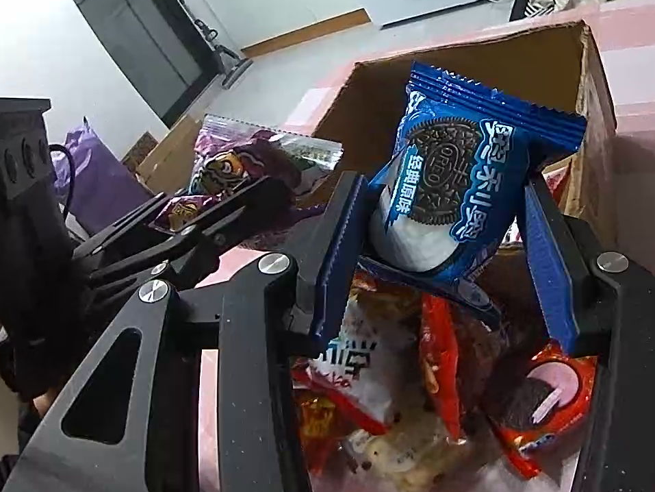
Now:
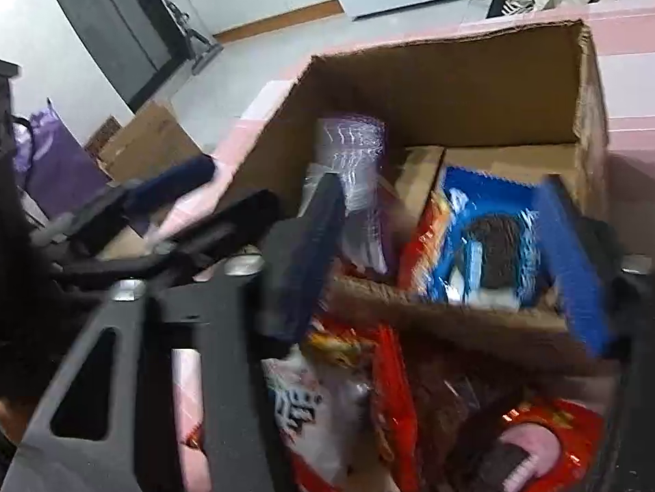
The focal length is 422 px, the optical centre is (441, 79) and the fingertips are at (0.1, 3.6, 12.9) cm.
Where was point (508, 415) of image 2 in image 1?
[535, 356]
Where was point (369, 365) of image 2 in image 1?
[417, 314]
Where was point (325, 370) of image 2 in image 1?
[378, 321]
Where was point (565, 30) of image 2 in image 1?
[569, 30]
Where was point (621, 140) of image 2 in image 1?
[627, 123]
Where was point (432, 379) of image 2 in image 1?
[471, 320]
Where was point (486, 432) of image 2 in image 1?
[517, 372]
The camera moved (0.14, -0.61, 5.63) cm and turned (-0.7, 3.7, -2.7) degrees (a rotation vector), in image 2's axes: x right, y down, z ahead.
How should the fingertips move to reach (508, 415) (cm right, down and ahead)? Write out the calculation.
Same point in image 1: (535, 356)
Lens distortion: too large to triangulate
Depth by eye ~ 17.3 cm
Right of the camera ~ 3.6 cm
Down from the camera ~ 18.3 cm
Offset = (right, down, depth) - fingertips = (3.6, 18.3, 17.3) - (0.1, 3.6, 12.9) = (3.5, 14.7, 4.4) cm
Would closing now pinch that exact spot? no
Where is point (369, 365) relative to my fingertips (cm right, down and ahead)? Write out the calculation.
Same point in image 1: (417, 314)
Lens distortion: too large to triangulate
Depth by eye ~ 19.2 cm
Right of the camera ~ -4.0 cm
Down from the camera ~ 15.8 cm
Offset = (right, down, depth) - fingertips = (-4.0, 15.8, 19.2) - (0.1, 3.6, 12.9) = (-4.1, 12.2, 6.3) cm
Would closing now pinch that exact spot? no
